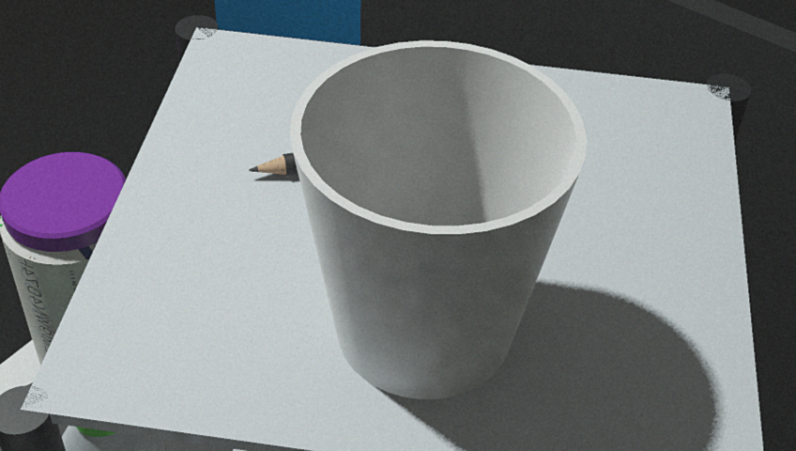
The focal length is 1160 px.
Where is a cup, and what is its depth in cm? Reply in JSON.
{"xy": [433, 169], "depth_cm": 39.1}
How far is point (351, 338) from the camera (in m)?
0.368
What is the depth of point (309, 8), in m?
2.181
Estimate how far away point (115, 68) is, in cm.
231.1
